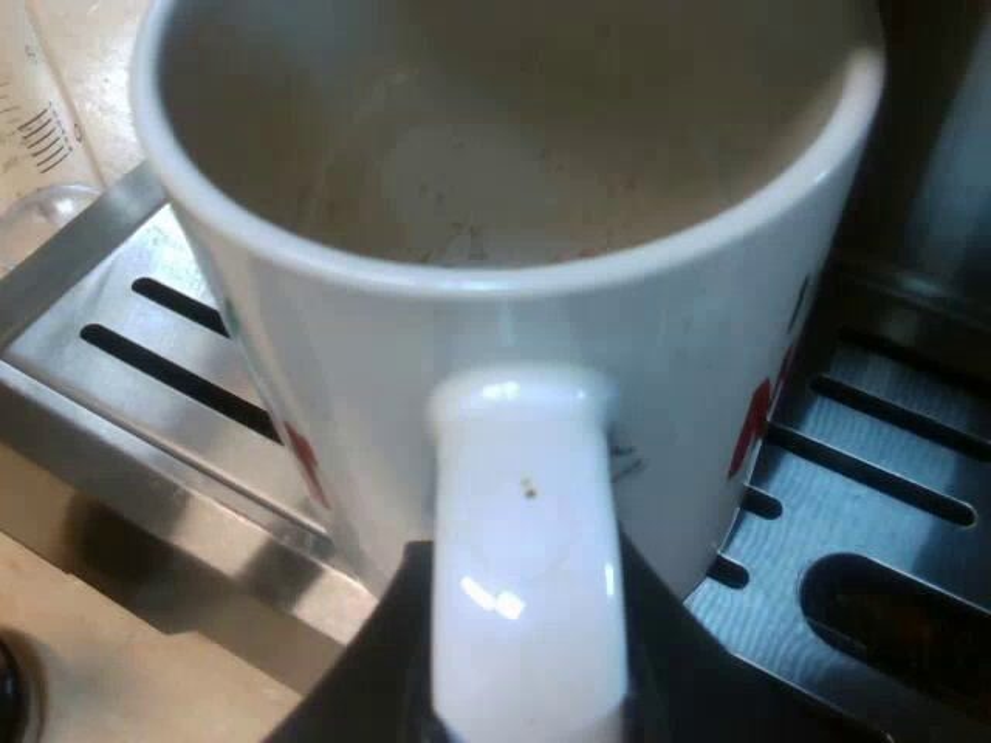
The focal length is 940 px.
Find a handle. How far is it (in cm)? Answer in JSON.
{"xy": [528, 643], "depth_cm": 7.8}
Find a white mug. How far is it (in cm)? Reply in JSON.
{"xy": [511, 240], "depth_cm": 17.2}
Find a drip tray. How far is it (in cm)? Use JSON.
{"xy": [847, 584], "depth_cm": 17.1}
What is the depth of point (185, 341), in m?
0.205
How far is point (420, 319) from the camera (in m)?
0.088
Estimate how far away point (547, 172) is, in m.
0.164
